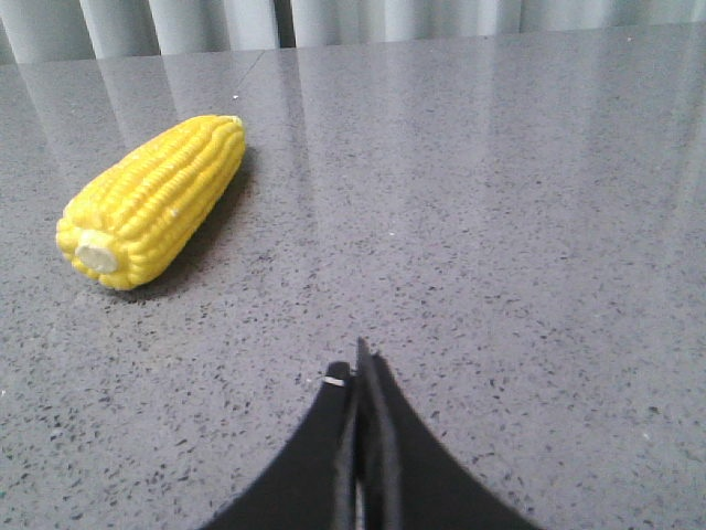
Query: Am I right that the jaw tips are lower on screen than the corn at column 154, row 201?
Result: yes
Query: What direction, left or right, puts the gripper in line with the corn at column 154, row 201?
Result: left
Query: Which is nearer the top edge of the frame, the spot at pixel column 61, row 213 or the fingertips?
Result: the spot at pixel column 61, row 213
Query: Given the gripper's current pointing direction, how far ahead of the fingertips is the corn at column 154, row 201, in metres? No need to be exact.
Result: 0.14 metres
